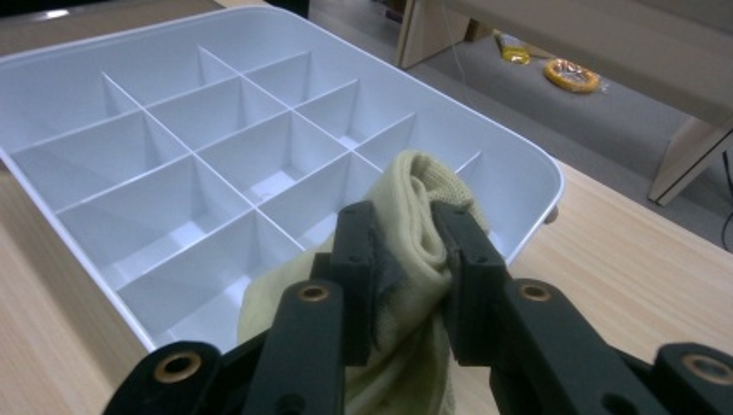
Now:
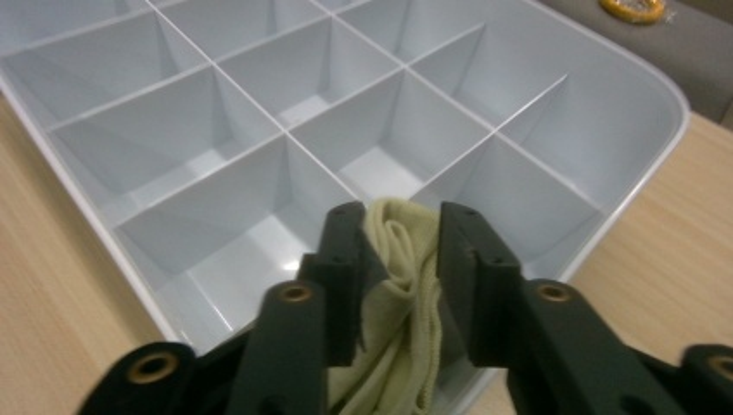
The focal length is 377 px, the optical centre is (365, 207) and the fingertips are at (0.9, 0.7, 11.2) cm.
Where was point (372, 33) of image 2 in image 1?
[326, 123]
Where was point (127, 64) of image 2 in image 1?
[117, 154]
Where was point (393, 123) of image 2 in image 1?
[345, 195]
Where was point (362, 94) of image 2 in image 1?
[316, 174]
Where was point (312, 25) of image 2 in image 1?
[275, 118]
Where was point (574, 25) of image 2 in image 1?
[480, 114]
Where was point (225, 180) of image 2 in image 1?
[206, 249]
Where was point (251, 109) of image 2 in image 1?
[225, 189]
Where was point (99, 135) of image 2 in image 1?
[96, 216]
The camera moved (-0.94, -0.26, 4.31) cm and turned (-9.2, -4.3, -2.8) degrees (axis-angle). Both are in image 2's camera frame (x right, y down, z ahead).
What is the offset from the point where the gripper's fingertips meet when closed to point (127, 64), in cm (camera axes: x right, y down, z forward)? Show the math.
Same point in image 1: (117, 154)
Lens distortion: small
Without the rotation = (117, 154) rotated by (9.2, 4.3, 2.8) degrees = (152, 83)
Shift in x = 152 − 127 = 25 px
Pixels from centre = 152 − 365 = -213 px
Depth = (focal length × move right − pixels from centre × move ahead) / shift = (377 × (-0.94) − (-213) × 4.31) / 25 = (-354.38 − (-918.03)) / 25 = 563.65 / 25 = 22.5 cm
Right of the camera ≈ -14.4 cm
Down from the camera ≈ -8.6 cm
Offset = (right, down, depth) − fingertips = (-14.4, -8.6, 22.5) − (0.9, 0.7, 11.2) = (-15.3, -9.3, 11.3) cm
Between the fingers? no
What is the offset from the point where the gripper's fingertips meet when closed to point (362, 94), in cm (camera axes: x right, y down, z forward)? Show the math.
Same point in image 1: (316, 174)
Lens distortion: small
Without the rotation = (316, 174) rotated by (9.2, 4.3, 2.8) degrees = (347, 110)
Shift in y = 110 − 94 = 16 px
Pixels from centre = 110 − 207 = -97 px
Depth = (focal length × move down − pixels from centre × move ahead) / shift = (377 × (-0.26) − (-97) × 4.31) / 16 = (-98.02 − (-418.07)) / 16 = 320.05 / 16 = 20.0 cm
Right of the camera = (x − centre x) × depth / focal length = (362 − 365) × 20.0 / 377 = -0.2 cm
Down from the camera = (y − centre y) × depth / focal length = (94 − 207) × 20.0 / 377 = -6.0 cm
Offset = (right, down, depth) − fingertips = (-0.2, -6.0, 20.0) − (0.9, 0.7, 11.2) = (-1.1, -6.7, 8.8) cm
Between the fingers? no
